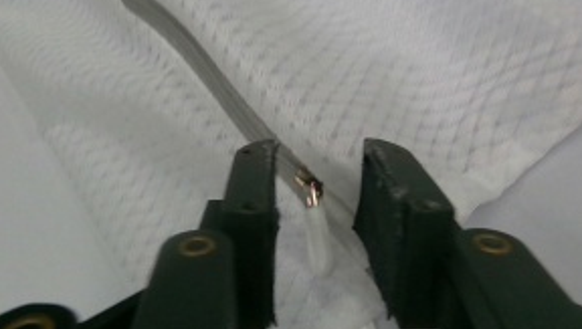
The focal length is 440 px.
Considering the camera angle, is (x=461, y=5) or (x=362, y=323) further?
(x=461, y=5)

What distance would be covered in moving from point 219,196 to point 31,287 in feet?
0.281

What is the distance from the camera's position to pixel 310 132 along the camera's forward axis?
0.424ft

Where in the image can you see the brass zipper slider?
(308, 190)

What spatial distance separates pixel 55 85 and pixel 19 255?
74 millimetres

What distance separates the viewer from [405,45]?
16.0 cm

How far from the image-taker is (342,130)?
0.131m

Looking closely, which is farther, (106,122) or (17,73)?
(17,73)

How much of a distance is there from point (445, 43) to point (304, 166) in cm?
7.2

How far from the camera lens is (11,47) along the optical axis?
218 mm

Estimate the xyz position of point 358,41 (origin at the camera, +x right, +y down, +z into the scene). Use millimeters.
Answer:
(25, -46, 164)

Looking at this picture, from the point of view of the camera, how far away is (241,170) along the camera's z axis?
9.1 centimetres

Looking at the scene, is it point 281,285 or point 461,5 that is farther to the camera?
point 461,5

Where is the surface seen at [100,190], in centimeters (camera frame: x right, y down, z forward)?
(-7.3, 1.0, 16.9)

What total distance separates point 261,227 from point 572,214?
0.330 feet

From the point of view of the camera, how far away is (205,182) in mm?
152

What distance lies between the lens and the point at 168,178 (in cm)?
15.9

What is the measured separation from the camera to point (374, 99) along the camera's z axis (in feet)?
0.463
